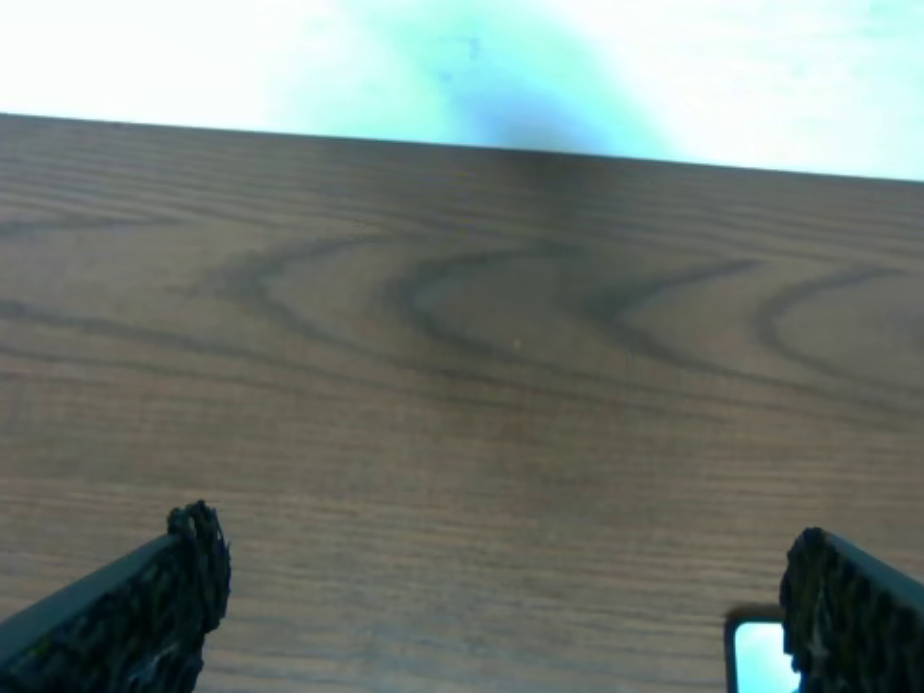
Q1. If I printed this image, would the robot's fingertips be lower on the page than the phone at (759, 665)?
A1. No

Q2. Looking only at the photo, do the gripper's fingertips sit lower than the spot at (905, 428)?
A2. Yes

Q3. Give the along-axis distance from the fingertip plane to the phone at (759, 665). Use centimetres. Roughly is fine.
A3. 12 centimetres

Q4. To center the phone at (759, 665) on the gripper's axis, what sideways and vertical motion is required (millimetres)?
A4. Right: 116 millimetres, then down: 181 millimetres

